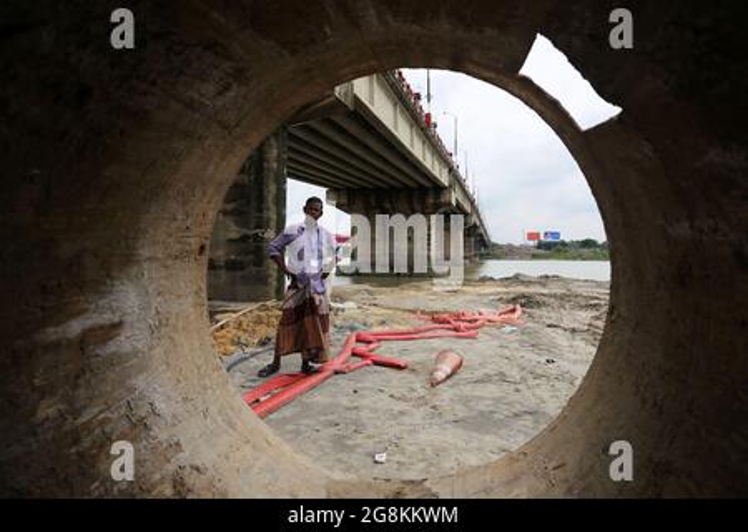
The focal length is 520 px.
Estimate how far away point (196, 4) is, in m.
2.029
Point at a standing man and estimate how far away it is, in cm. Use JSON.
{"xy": [305, 290], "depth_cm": 482.4}
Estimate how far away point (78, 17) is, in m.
1.897
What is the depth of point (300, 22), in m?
2.185
